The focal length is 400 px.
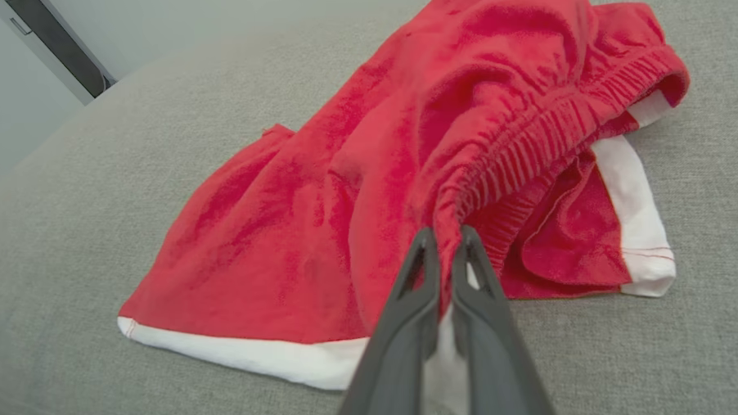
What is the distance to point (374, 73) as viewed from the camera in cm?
22.7

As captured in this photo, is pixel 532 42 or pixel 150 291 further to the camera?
pixel 150 291

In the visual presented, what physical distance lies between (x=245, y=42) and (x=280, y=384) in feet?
1.420

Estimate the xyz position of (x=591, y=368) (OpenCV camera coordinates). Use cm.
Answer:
(8.3, 6.1, 14.1)

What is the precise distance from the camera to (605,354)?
0.142 meters

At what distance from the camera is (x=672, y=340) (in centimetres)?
13.3

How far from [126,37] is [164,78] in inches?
27.80

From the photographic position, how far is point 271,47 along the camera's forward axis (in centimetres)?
45.2

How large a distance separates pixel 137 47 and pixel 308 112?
3.232 ft

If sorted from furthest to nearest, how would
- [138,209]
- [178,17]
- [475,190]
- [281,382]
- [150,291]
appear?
[178,17] > [138,209] > [150,291] > [281,382] > [475,190]

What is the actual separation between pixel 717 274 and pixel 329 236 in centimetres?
16.5

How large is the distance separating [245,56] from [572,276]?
0.421m

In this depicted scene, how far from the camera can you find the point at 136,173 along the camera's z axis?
1.162ft

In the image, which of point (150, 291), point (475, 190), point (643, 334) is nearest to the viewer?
point (475, 190)

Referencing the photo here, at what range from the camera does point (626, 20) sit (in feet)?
0.537

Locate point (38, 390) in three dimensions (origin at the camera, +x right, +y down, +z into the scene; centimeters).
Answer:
(-19.5, 10.9, 26.0)

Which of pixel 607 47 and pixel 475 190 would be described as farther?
pixel 607 47

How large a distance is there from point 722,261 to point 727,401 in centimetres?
5.3

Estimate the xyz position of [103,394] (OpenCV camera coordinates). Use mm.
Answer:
(-143, 101, 237)

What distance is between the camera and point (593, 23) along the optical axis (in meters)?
0.160

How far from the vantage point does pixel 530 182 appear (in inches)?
5.19

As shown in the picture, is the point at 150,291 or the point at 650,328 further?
the point at 150,291

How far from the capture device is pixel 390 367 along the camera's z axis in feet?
0.218
